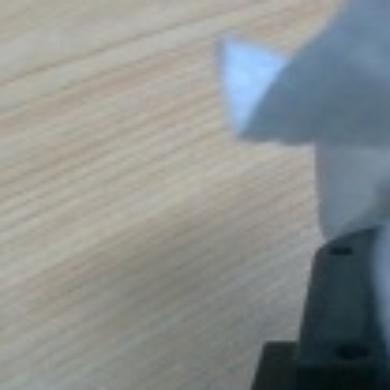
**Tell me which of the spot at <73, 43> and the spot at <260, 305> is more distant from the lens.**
spot at <73, 43>

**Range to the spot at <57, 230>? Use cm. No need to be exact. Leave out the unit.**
16

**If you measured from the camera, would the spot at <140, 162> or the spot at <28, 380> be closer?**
spot at <28, 380>

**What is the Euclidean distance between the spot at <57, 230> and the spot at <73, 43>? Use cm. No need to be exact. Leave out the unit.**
5

